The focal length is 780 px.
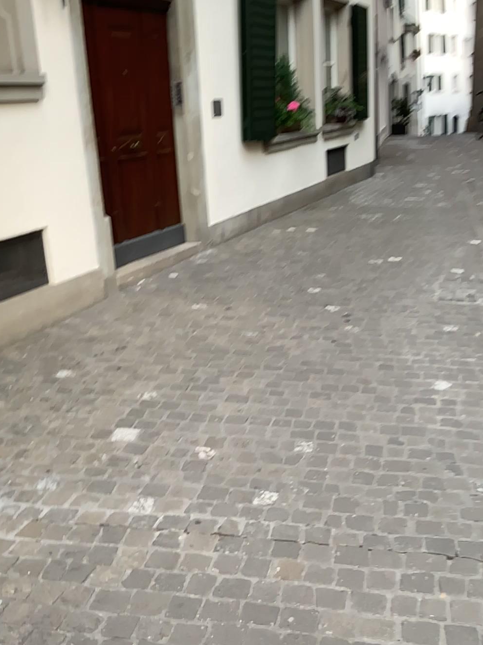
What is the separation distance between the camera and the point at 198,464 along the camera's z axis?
3148 millimetres

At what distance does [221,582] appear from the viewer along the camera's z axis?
241cm

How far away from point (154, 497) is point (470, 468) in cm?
122

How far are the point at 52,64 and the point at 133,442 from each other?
282 centimetres

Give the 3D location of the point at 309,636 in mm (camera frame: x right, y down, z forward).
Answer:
(187, 871, 2162)

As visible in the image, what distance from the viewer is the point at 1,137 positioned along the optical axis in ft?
14.7

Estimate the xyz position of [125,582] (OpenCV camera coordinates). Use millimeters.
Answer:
(-358, 801, 2425)

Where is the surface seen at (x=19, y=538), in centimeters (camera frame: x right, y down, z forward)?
(-75, 73, 268)

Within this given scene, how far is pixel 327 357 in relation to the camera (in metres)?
4.23

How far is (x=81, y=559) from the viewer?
2543 mm

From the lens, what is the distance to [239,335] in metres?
4.59

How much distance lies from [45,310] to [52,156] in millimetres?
984

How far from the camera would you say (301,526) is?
2.69 meters

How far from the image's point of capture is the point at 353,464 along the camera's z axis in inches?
122

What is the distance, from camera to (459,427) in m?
3.37
